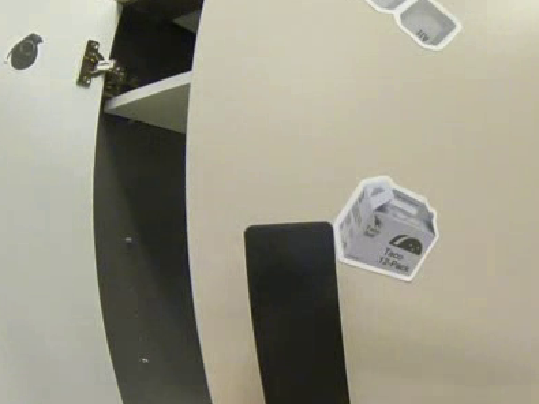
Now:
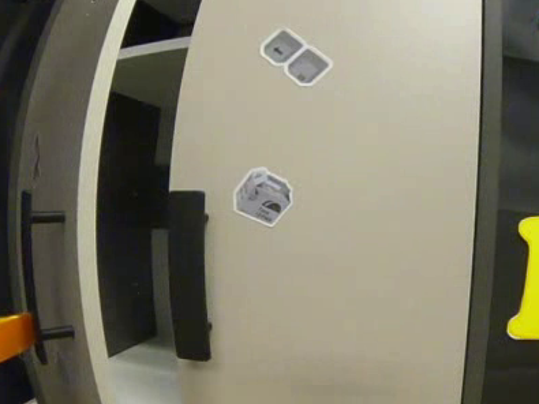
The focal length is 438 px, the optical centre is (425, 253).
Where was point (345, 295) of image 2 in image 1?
[495, 339]
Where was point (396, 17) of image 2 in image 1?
[503, 10]
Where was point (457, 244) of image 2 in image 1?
out of view
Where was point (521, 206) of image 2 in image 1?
out of view
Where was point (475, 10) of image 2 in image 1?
out of view
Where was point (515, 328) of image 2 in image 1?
out of view
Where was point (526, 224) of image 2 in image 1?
out of view
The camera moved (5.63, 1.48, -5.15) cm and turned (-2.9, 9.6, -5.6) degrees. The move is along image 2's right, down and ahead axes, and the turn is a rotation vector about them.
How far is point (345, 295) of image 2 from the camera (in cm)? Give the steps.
Same point in image 1: (495, 339)
Lens distortion: too large to triangulate
Estimated depth ~ 34.4 cm
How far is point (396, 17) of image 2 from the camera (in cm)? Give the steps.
Same point in image 1: (503, 10)
Lens distortion: too large to triangulate
Estimated depth ~ 32.1 cm
